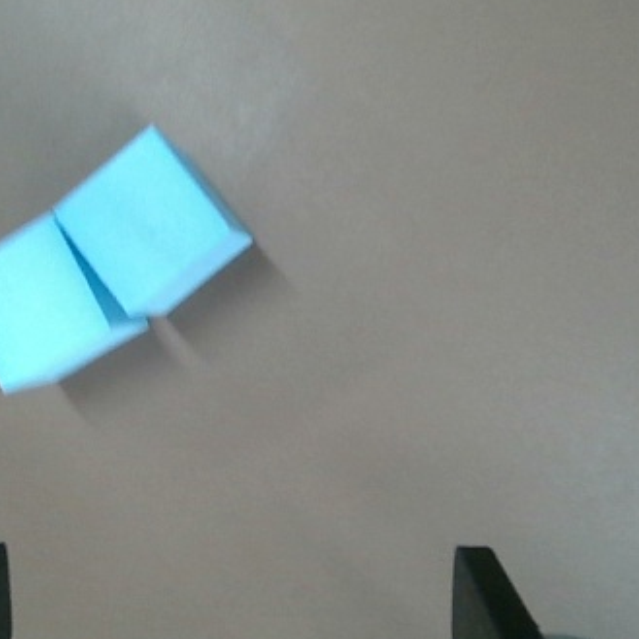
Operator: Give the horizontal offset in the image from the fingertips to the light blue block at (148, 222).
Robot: Left 2 in
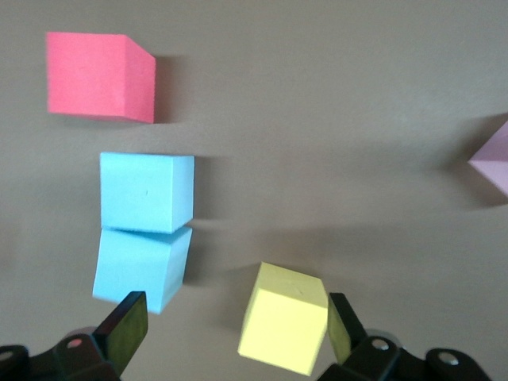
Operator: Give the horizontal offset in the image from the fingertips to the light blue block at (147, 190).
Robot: Left 3 in
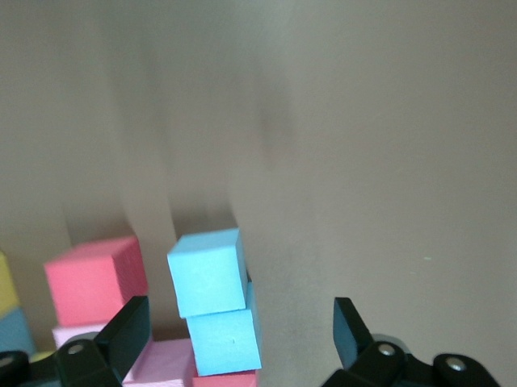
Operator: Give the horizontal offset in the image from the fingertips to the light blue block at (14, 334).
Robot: Left 10 in
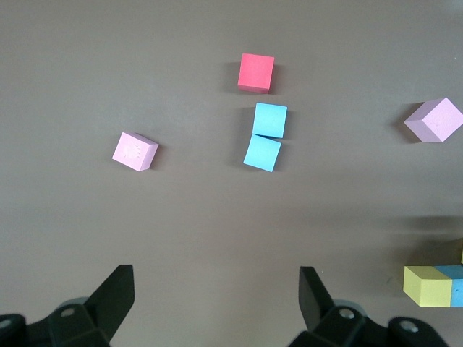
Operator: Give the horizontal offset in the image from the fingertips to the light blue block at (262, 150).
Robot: Right 3 in
